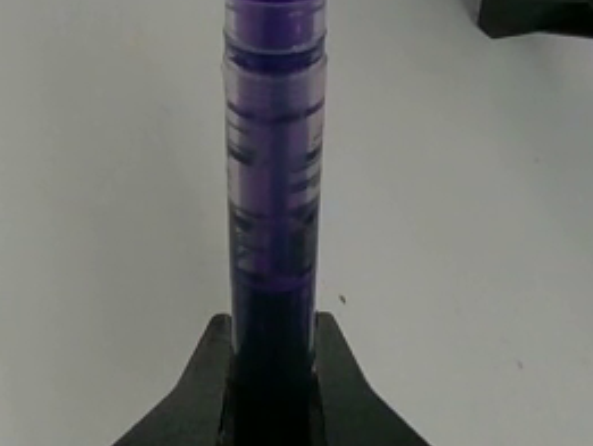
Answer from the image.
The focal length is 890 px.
The spot at pixel 301,192 sits 9.3cm from the camera.
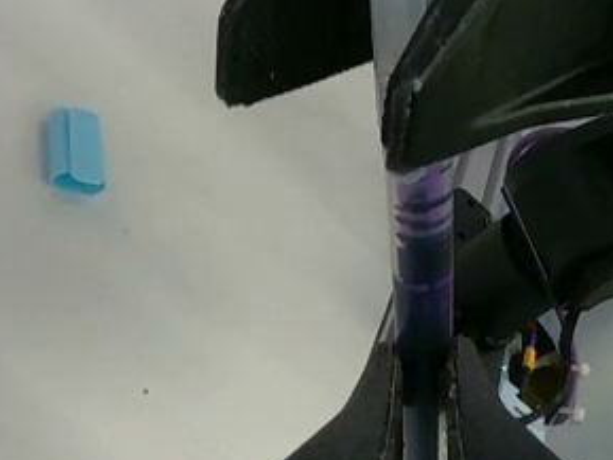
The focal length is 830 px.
The spot at pixel 338,357 sits 43.5cm from the camera.
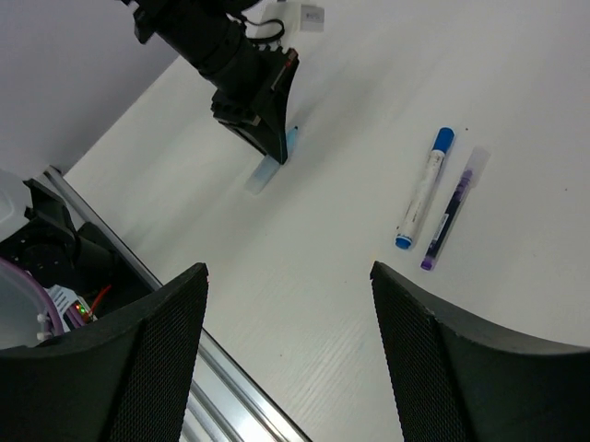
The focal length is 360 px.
The spot at pixel 509,332 sits 8.1cm from the camera.
